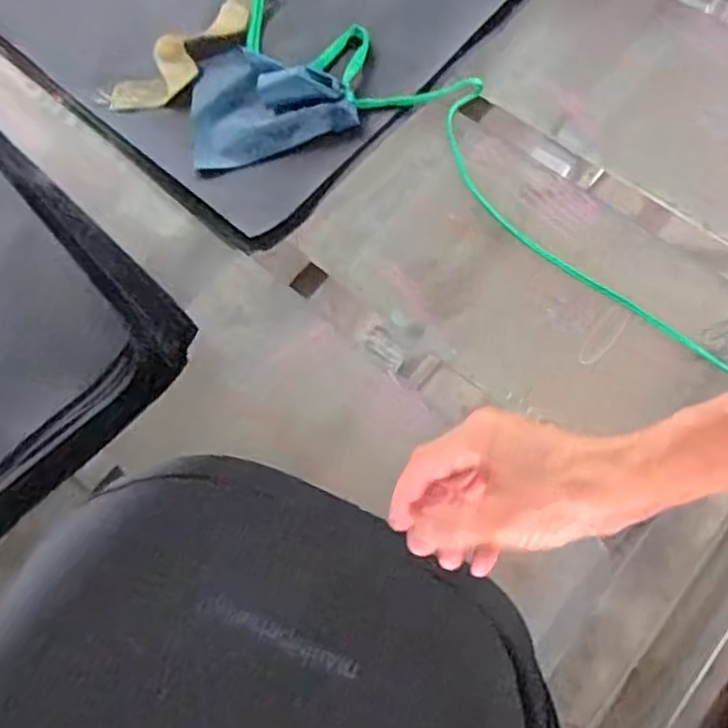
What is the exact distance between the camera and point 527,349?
1.821 feet

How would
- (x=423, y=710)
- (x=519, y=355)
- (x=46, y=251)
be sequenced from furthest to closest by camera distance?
(x=46, y=251)
(x=519, y=355)
(x=423, y=710)

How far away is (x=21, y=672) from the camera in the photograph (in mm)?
477

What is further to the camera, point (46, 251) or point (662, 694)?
point (46, 251)

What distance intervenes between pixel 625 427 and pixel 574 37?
36.7 centimetres

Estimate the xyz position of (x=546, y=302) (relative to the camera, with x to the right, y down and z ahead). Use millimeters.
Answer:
(149, -51, 561)

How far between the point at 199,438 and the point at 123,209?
24.0 cm

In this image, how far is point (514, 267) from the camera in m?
0.580

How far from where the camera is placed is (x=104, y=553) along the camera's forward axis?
1.600 feet

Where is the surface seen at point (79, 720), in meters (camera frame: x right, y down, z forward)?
(-0.149, 0.194, 0.462)

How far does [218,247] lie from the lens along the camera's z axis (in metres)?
0.651

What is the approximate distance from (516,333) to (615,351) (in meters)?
0.080

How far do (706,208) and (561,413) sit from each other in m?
0.209

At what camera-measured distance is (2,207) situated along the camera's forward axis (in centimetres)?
65.8

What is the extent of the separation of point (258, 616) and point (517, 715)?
6.35 inches

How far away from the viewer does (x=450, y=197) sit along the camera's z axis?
0.612 m

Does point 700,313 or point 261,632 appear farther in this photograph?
point 700,313

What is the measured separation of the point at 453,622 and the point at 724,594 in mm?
187

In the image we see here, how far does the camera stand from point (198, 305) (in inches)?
25.22

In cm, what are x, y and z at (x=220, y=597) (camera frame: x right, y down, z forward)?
(-7.8, 13.6, 47.0)

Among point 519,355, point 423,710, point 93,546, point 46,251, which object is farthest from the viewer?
point 46,251

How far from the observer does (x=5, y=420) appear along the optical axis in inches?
23.76
